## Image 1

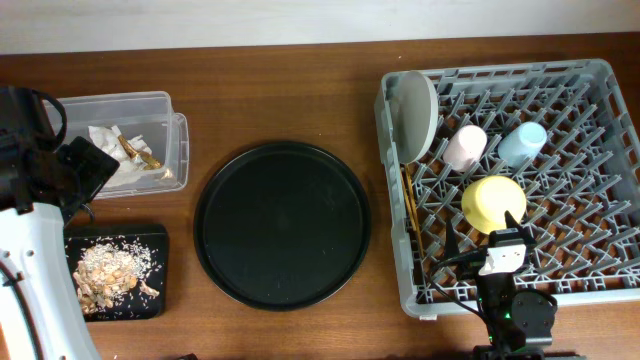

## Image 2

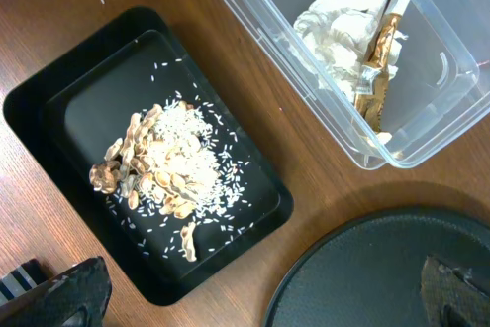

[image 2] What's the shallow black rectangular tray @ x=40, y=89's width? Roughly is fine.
19 cm
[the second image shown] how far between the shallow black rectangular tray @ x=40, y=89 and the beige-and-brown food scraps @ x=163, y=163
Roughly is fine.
15 cm
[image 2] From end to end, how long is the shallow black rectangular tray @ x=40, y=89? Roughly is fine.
28 cm
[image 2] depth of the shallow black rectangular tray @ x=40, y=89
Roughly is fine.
34 cm
